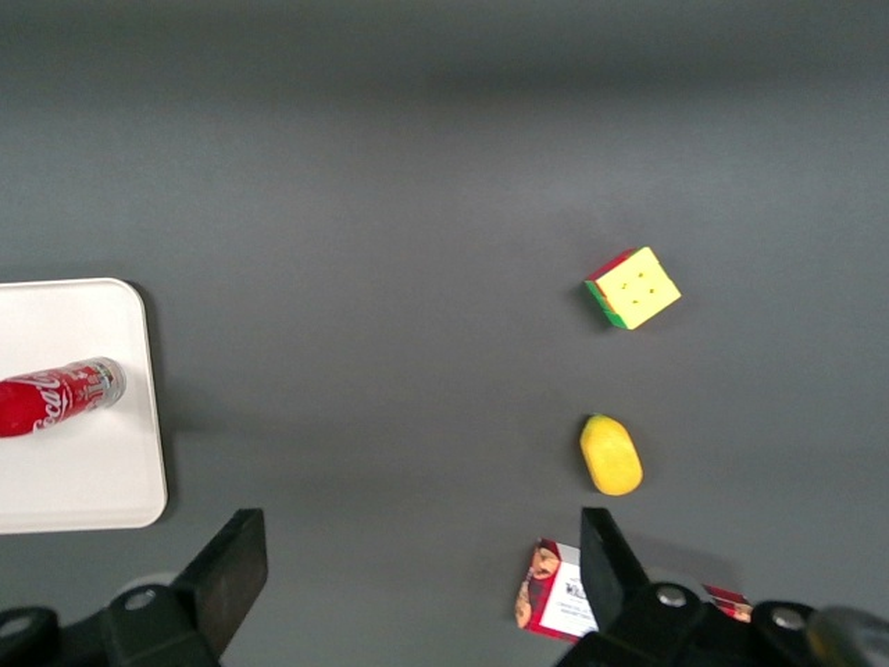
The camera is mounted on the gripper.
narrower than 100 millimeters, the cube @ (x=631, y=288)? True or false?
True.

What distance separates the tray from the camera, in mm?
About 570 millimeters.

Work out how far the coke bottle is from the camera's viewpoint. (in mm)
About 448 millimeters.

